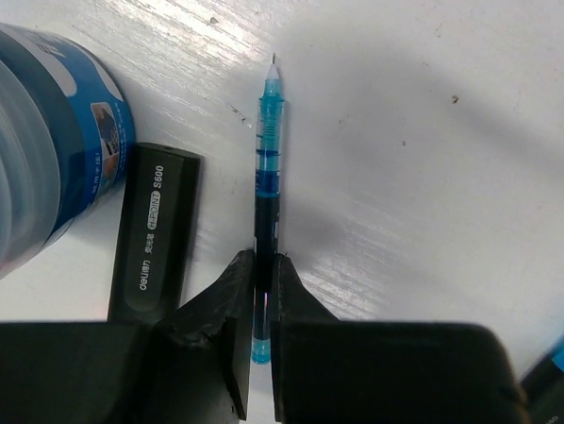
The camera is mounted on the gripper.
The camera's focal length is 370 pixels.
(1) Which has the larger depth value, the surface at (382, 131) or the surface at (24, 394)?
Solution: the surface at (382, 131)
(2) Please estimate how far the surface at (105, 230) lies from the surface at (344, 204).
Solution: 0.095 m
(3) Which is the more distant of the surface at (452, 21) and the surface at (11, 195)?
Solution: the surface at (452, 21)
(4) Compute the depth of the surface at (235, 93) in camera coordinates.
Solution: 0.129 m
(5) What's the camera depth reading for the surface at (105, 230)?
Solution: 0.145 m
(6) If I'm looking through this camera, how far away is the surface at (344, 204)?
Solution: 0.144 m
